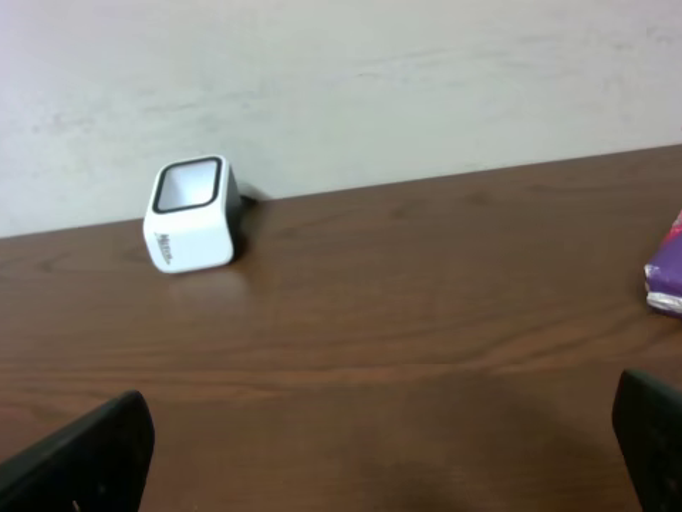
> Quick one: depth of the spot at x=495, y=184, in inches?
22.0 inches
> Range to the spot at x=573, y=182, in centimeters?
52.5 centimeters
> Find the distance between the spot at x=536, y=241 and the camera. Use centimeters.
43.4 centimeters
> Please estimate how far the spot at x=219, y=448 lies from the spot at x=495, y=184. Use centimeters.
42.9 centimeters
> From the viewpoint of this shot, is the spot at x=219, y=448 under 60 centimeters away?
yes
